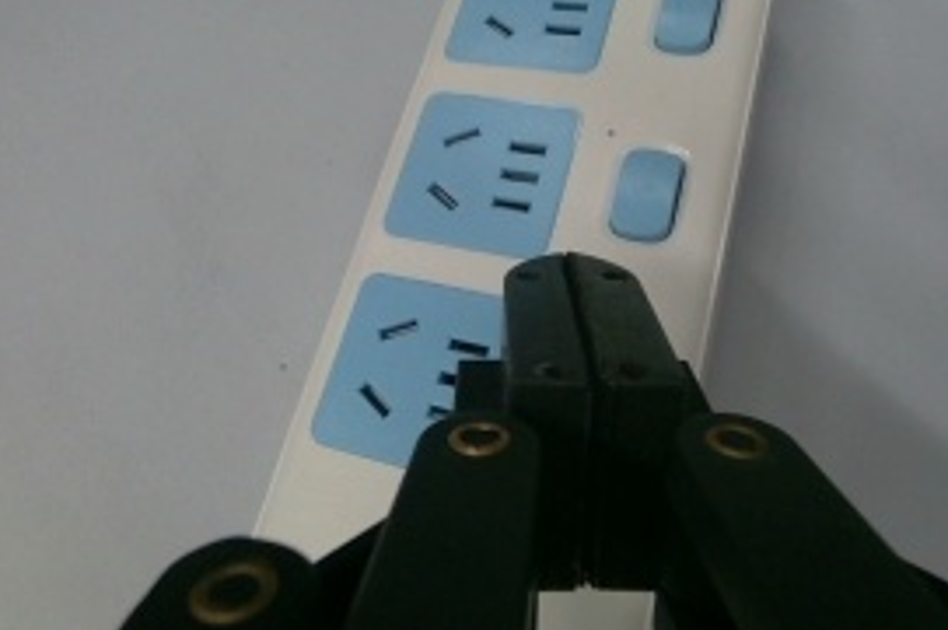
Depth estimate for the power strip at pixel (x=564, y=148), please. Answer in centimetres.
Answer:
approx. 14.5 cm
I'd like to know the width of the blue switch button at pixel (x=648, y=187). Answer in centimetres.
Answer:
approx. 1.1 cm
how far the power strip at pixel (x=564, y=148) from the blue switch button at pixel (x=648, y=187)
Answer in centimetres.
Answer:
approx. 1.8 cm
